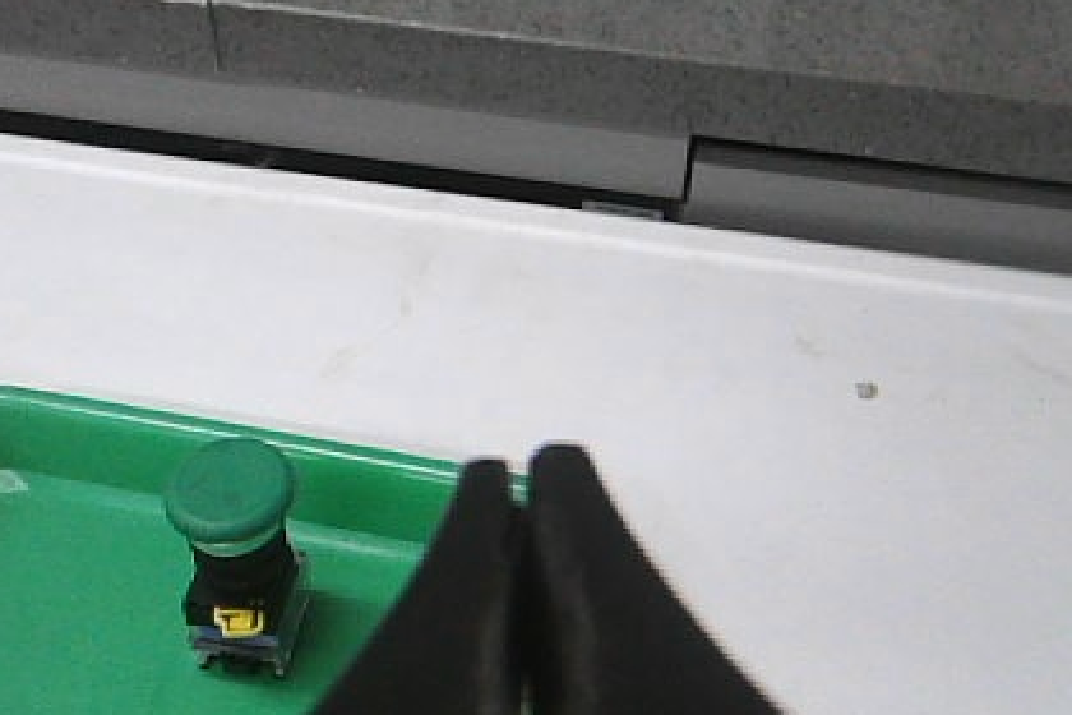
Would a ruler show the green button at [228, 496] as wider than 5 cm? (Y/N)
N
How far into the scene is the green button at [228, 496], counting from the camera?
38 cm
